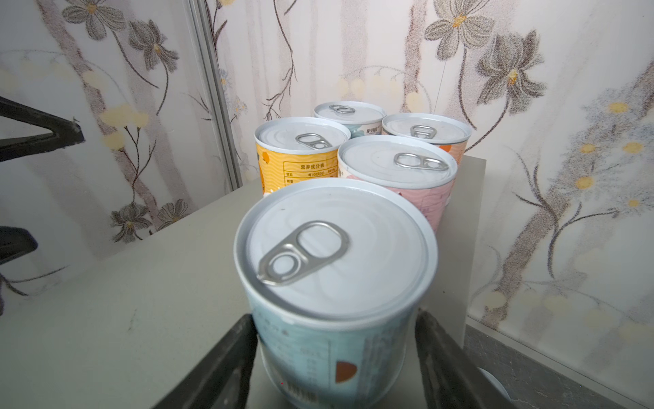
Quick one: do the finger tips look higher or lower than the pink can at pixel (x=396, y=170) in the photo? lower
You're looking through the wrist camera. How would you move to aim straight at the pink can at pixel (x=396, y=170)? right: 38 mm / up: 38 mm
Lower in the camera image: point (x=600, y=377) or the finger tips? point (x=600, y=377)
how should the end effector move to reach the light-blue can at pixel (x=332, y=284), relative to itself left: 0 mm / up: 32 mm / back: 9 mm
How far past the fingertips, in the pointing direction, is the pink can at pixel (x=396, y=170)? about 68 mm
